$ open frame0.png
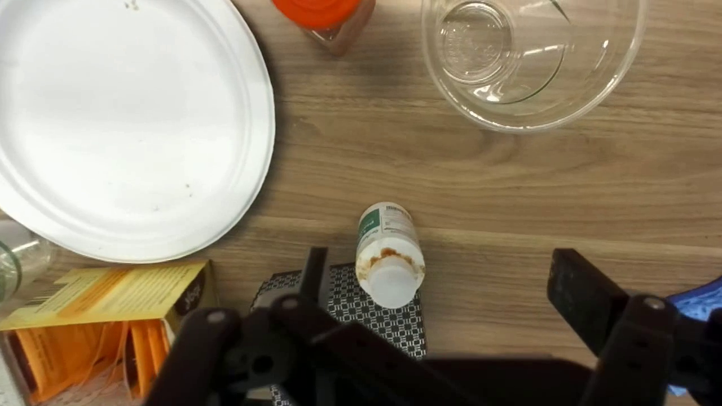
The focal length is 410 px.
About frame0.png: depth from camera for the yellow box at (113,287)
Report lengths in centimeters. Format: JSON {"answer_cm": 29.3}
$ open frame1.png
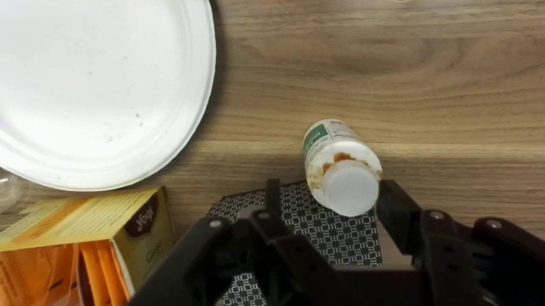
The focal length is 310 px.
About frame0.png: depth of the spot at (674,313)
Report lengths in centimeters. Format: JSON {"answer_cm": 11.2}
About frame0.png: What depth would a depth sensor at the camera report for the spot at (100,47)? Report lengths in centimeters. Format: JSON {"answer_cm": 28.3}
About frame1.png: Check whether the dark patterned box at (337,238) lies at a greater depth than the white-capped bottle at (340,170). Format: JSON {"answer": true}
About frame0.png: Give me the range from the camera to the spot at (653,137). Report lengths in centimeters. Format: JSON {"answer_cm": 29.8}
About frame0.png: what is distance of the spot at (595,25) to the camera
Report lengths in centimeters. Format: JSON {"answer_cm": 27.6}
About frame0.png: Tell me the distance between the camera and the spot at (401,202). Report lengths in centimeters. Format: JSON {"answer_cm": 31.4}
